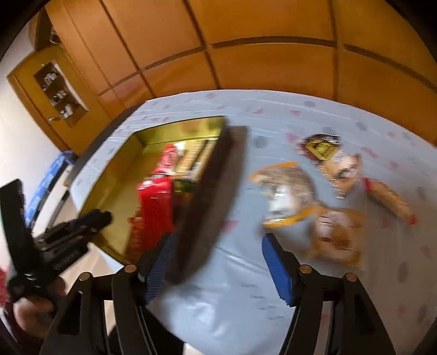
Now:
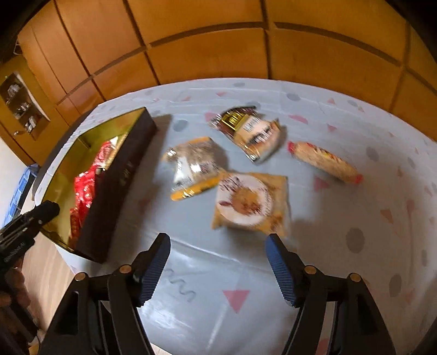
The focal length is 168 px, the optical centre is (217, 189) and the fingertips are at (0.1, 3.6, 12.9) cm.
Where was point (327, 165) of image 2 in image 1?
[394, 205]
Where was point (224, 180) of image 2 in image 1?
[323, 216]
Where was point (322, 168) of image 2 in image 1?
[389, 207]
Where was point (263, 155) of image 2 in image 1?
[348, 190]
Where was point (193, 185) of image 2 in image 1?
[291, 216]
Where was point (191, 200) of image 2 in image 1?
[281, 229]
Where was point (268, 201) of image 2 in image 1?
[354, 237]
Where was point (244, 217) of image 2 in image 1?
[338, 252]
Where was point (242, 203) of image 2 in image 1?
[338, 239]
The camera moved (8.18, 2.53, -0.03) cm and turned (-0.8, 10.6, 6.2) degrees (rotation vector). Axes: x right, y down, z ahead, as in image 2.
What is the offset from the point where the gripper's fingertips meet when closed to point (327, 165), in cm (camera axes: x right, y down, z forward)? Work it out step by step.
Match in image 1: (394, 205)
Lens distortion: too large to triangulate
Depth by eye ≈ 17.7 cm
Right of the camera ≈ 13.9 cm
Down from the camera ≈ -3.1 cm
Offset = (right, down, depth) - fingertips = (13.9, -3.1, 17.7) - (0.1, 3.6, 12.9) = (13.8, -6.7, 4.8) cm
Between the fingers? no
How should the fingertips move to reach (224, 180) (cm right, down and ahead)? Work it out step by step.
Match in image 1: (323, 216)
Lens distortion: too large to triangulate
Depth by eye ≈ 17.7 cm
Right of the camera = (x - centre x) · depth / focal length = (224 - 217) · 17.7 / 168 = 0.7 cm
Down from the camera = (y - centre y) · depth / focal length = (180 - 189) · 17.7 / 168 = -0.9 cm
Offset = (right, down, depth) - fingertips = (0.7, -0.9, 17.7) - (0.1, 3.6, 12.9) = (0.6, -4.5, 4.8) cm
Between the fingers? no
